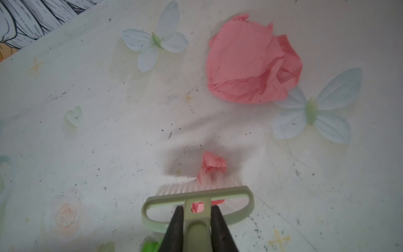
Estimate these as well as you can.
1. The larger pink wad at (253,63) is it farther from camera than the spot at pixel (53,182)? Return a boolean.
false
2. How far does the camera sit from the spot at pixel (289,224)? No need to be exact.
The camera is 172 mm from the spot at pixel (289,224).
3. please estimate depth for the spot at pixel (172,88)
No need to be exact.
About 214 mm.
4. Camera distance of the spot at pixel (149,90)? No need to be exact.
Maybe 222 mm.
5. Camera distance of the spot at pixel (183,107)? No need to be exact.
Looks like 209 mm.
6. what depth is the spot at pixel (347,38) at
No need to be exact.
Close to 173 mm.
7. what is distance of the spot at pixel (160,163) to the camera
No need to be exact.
Looks like 210 mm.
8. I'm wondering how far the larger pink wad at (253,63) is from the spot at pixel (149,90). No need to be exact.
I'd say 152 mm.
